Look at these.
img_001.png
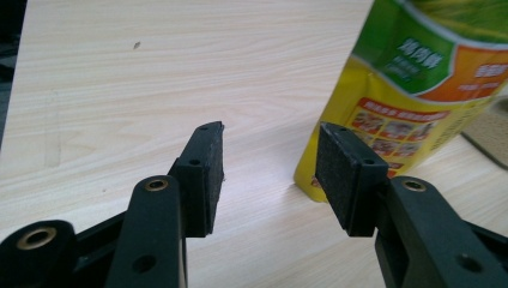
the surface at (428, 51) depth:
0.107 meters
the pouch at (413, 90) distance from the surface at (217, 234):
0.141 meters
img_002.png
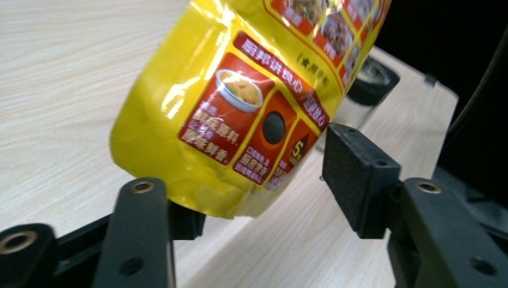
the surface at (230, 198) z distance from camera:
0.088 meters
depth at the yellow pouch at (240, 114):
0.082 meters
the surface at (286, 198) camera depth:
0.219 meters
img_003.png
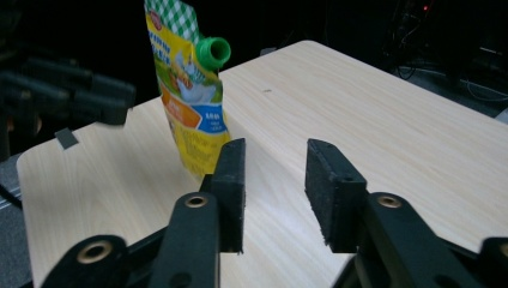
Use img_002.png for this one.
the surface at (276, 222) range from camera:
0.200 meters
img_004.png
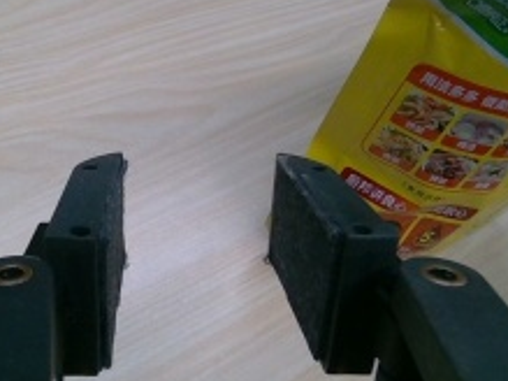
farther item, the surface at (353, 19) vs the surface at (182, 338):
the surface at (353, 19)
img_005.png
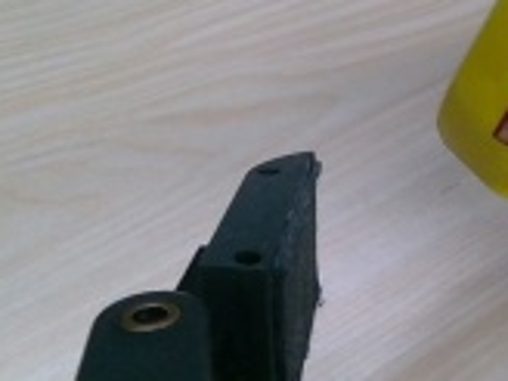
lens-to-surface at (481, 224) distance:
0.223 meters
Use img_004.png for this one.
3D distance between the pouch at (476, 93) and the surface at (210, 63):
0.169 meters
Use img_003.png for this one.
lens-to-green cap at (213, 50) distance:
0.177 meters
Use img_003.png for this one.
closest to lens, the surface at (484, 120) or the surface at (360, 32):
the surface at (484, 120)
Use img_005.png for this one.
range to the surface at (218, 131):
0.248 meters
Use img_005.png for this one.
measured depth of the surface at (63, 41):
0.277 meters
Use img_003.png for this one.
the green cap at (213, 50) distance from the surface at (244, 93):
0.285 meters
